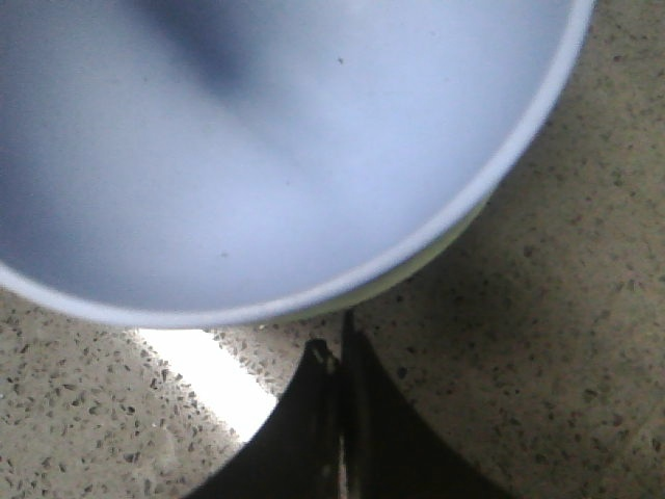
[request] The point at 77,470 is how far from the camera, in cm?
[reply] ~15.2 cm
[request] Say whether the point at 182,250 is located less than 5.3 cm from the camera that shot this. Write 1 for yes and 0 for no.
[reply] 0
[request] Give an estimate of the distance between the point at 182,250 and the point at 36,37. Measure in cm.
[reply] ~6.7 cm
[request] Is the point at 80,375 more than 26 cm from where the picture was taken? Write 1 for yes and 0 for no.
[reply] 0
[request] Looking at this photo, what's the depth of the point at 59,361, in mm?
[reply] ~162 mm
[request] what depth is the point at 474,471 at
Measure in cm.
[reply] ~6.7 cm
